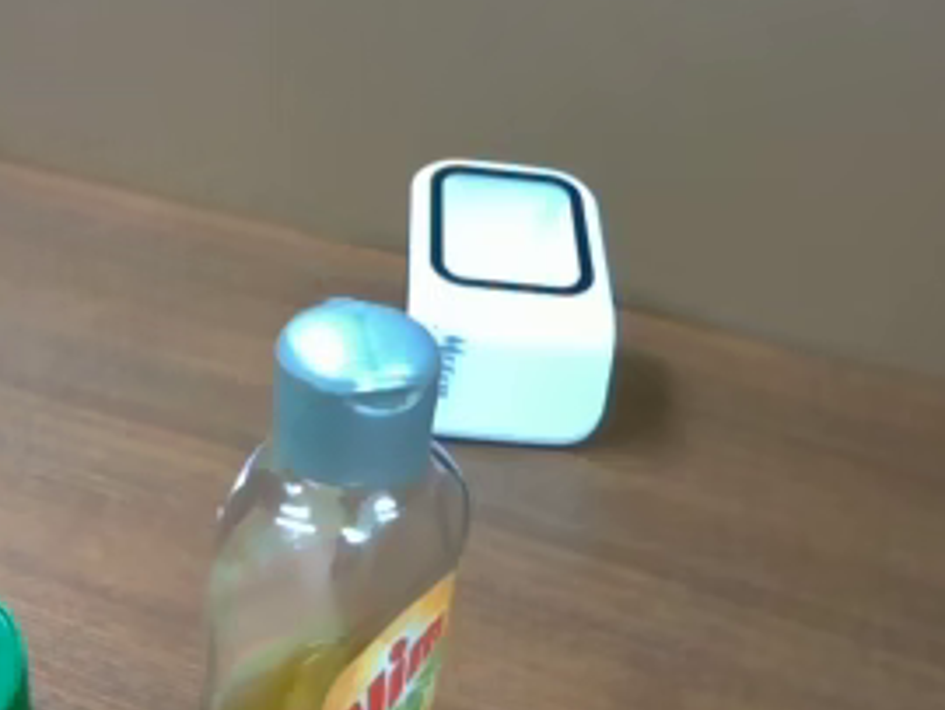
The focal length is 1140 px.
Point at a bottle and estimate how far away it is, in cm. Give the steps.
Pixel: (348, 501)
Edge pixels: (208, 611), (440, 646)
Size in pixels = sqrt((440 - 208)**2 + (646 - 611)**2) = 235 px
True size ~ 4.7 cm
Distance = focal length * true size / size in pixels = 1140 * 4.7 / 235 = 22.8 cm
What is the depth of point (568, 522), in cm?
44.9
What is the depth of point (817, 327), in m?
0.611
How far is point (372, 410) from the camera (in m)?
0.201
